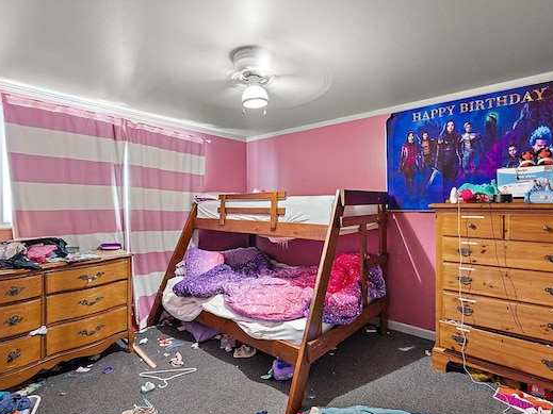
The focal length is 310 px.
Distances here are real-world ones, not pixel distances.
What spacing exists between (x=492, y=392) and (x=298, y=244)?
89.3 inches

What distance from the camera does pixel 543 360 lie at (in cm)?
194

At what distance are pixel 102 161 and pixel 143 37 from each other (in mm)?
1617

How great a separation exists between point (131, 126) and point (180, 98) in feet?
2.41

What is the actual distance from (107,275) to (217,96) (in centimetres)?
179

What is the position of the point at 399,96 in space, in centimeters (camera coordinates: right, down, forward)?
(112, -101, 283)

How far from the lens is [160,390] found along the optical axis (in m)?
2.22

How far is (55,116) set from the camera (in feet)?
9.13

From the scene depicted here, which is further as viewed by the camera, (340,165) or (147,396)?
(340,165)

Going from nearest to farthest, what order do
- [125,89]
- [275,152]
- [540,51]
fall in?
[540,51] → [125,89] → [275,152]

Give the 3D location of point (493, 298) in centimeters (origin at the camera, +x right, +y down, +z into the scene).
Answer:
(154, 65, 216)

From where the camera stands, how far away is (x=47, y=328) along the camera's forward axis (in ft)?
7.47

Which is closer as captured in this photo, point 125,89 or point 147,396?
point 147,396

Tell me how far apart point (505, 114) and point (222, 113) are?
260cm

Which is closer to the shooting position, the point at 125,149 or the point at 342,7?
the point at 342,7

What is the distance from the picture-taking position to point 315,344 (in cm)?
212

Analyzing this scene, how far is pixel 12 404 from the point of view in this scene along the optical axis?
1.85 m

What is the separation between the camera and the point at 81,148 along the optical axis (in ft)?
9.60

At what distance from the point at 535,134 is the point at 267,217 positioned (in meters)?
2.25

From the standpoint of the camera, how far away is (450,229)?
2.35m

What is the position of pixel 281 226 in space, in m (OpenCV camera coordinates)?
(0.05, 0.17, 2.67)

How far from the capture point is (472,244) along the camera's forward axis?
2246 mm

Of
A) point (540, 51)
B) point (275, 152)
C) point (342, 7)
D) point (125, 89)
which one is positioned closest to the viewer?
point (342, 7)
